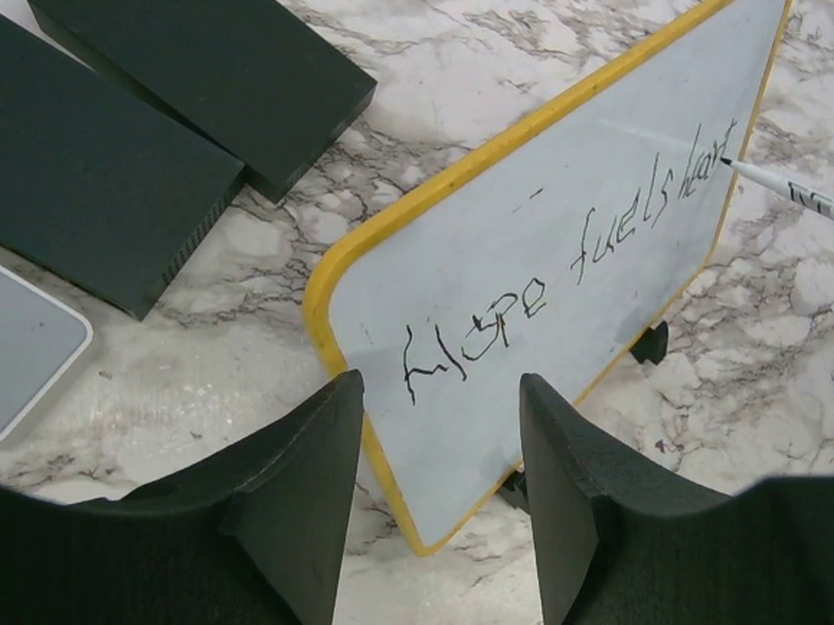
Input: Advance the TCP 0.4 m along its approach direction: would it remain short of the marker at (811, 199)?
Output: No
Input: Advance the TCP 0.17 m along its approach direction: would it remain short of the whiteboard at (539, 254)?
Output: No
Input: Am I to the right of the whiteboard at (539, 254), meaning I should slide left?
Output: No
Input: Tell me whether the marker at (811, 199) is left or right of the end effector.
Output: Pretty sure it's right.
